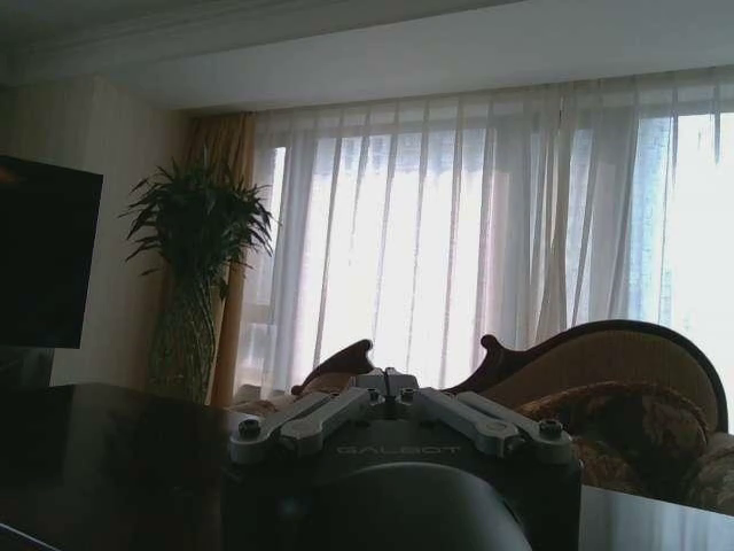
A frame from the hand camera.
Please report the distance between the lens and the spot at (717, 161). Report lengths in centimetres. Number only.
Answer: 215.2
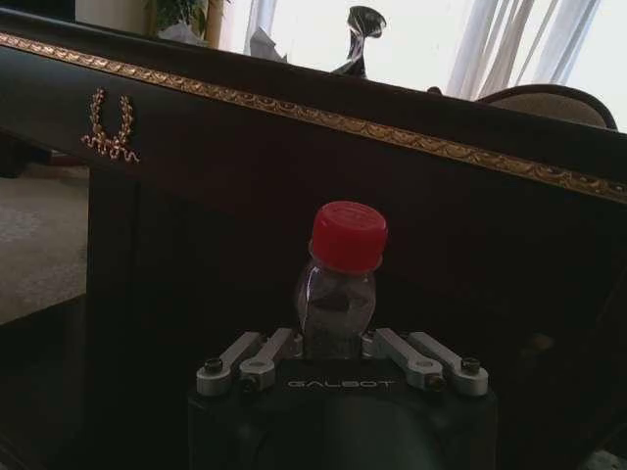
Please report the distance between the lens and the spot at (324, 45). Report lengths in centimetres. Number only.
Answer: 233.2
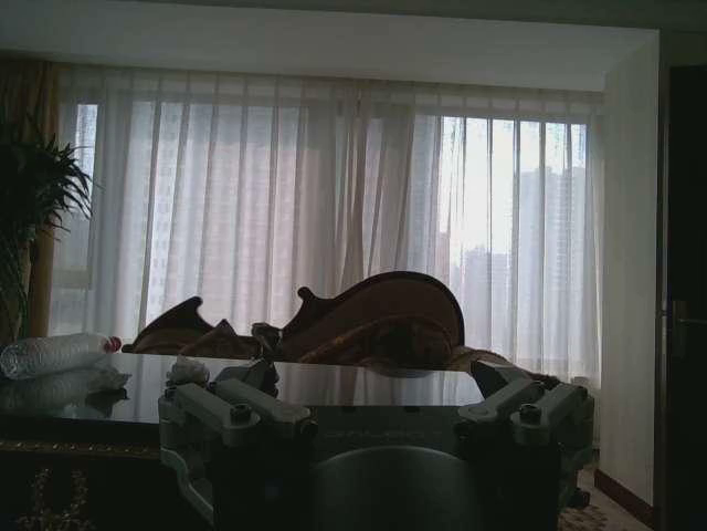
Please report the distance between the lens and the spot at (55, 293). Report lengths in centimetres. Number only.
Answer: 275.1
